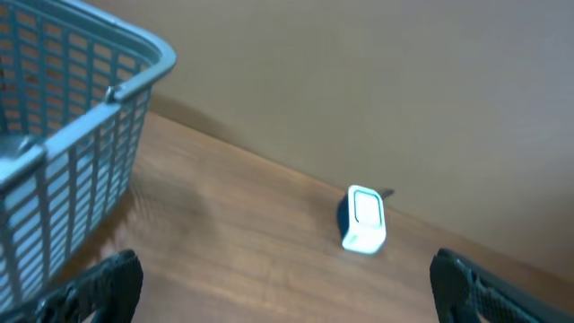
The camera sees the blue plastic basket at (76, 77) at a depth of 440 mm.
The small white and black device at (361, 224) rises 88 mm from the table.
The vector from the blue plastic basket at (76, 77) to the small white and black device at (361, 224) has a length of 572 mm.
